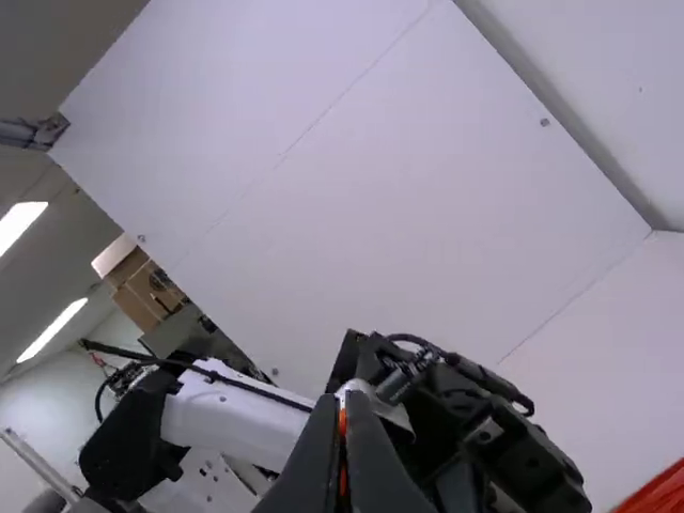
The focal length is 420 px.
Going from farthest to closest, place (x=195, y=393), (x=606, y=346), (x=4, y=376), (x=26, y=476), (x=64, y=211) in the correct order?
(x=4, y=376) > (x=26, y=476) > (x=64, y=211) > (x=606, y=346) > (x=195, y=393)

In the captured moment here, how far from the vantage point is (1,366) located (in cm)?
348.4

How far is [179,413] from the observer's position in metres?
0.33

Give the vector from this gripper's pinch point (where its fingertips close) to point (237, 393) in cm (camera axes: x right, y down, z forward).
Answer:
(-8.7, 7.4, 24.8)

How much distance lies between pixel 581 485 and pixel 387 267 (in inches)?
24.13

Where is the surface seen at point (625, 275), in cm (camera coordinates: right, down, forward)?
(51.1, 2.5, 75.1)

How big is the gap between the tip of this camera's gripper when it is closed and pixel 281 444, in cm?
26.4

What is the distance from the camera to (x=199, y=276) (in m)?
0.83

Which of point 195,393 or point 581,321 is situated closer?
point 195,393

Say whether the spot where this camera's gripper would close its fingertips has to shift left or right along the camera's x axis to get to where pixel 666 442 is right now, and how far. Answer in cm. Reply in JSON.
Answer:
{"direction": "right", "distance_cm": 36.0}

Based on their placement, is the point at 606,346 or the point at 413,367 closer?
the point at 413,367

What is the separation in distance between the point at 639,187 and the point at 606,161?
76mm

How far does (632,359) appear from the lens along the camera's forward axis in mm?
591

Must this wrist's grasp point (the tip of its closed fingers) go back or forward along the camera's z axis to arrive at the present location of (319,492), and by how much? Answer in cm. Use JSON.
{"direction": "back", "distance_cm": 3.9}

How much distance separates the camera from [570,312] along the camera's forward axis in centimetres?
78.8

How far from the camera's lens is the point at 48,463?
3.39 metres

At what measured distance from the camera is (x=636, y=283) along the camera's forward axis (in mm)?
710

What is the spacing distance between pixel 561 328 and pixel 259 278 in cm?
57.9

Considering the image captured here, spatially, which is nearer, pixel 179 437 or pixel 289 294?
pixel 179 437

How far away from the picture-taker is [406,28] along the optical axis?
0.75m

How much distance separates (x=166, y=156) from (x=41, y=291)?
3.18m

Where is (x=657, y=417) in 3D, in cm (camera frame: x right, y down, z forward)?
(37.5, 18.6, 49.5)

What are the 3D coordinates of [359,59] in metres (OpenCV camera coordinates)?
(0.029, -0.367, 0.759)

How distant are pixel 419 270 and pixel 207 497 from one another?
0.55 m

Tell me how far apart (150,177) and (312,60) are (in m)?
0.38

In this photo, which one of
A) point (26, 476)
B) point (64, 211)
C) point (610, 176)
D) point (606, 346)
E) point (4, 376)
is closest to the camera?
point (606, 346)

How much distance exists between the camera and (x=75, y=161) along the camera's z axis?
80.4 centimetres
